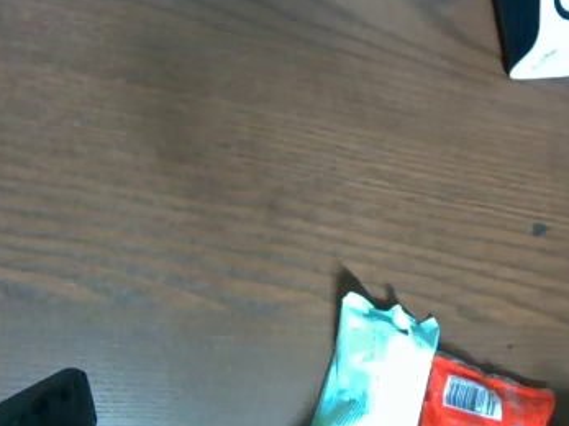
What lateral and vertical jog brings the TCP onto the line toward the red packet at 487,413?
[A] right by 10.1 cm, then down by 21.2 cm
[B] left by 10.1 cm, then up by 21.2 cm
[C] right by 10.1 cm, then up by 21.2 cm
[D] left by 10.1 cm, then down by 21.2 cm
[A]
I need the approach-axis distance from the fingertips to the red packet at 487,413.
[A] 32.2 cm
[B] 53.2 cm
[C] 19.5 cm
[C]
